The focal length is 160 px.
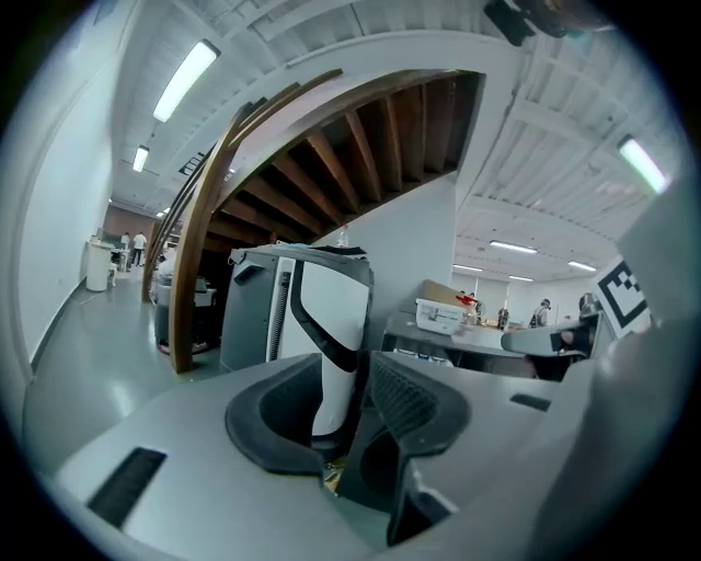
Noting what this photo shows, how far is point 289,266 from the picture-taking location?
627 mm

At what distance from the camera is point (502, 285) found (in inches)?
155.79

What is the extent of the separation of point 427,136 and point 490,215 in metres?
2.294

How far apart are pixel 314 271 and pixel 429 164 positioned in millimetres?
1898

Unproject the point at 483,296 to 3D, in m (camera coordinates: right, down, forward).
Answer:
(4.032, 0.595, 4.123)

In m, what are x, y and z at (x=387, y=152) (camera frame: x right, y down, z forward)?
(0.328, -1.067, 1.205)

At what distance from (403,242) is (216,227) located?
6.096ft

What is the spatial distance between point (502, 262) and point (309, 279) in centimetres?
540.3

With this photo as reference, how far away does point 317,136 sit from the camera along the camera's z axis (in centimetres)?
87.7

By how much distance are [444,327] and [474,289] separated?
5059mm

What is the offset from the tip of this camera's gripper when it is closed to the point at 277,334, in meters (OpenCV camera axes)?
(-0.290, 0.177, 0.492)

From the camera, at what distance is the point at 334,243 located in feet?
6.488

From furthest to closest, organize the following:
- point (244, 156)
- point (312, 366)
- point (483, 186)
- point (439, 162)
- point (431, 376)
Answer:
point (483, 186) → point (439, 162) → point (244, 156) → point (312, 366) → point (431, 376)

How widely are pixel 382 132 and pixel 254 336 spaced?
153.9cm

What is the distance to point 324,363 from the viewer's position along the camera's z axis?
58.7 centimetres

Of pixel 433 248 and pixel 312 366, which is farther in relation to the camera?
pixel 433 248

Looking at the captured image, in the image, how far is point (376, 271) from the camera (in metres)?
1.867

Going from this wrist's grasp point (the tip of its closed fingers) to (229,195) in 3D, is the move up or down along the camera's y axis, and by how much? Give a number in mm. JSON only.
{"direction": "up", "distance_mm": 618}

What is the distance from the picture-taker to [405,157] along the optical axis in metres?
1.375

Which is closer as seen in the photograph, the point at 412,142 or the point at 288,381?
the point at 288,381

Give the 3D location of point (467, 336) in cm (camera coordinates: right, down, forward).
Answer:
(40.5, 20.8, 47.7)

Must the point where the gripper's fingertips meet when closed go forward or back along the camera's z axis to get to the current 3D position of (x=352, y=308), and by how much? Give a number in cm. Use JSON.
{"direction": "forward", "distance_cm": 54.1}

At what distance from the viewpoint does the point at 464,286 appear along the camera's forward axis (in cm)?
441.9

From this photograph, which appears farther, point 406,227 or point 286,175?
point 406,227

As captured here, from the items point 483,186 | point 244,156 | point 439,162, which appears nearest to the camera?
point 244,156

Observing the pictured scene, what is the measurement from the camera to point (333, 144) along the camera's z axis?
40.48 inches

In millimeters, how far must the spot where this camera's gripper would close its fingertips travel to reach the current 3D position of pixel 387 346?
356
